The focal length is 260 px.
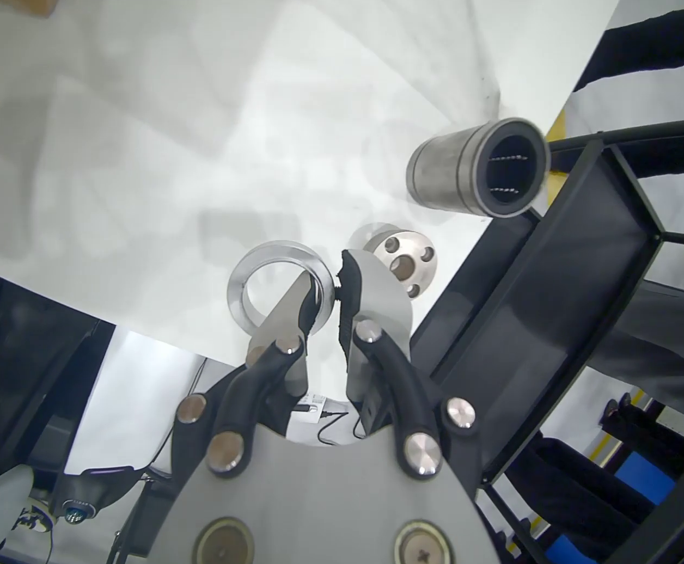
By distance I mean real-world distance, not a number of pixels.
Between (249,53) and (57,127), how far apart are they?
12.2cm

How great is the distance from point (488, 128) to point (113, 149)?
0.707 ft

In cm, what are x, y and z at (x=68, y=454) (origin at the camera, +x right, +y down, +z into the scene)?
(-49.7, 31.6, 41.8)

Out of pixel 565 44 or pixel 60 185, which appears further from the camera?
pixel 565 44

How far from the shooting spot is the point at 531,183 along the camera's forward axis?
0.142 metres

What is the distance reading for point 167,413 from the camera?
473 mm

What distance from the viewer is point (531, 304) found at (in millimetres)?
550

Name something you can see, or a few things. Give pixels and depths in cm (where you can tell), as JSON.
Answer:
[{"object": "drilled disc", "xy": [403, 263], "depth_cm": 19.5}, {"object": "metal ring", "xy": [237, 293]}]

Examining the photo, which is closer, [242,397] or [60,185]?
[242,397]

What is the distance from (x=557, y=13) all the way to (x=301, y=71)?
0.214m

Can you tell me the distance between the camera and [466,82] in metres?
0.178

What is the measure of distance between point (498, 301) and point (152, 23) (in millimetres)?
603

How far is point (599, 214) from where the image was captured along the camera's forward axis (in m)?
0.526

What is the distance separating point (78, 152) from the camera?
0.455ft

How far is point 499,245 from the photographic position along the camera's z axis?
0.930 meters

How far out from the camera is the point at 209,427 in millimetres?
68

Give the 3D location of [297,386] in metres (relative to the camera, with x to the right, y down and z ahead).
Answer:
(-0.016, 0.036, 0.089)

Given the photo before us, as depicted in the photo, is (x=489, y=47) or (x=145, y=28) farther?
(x=489, y=47)
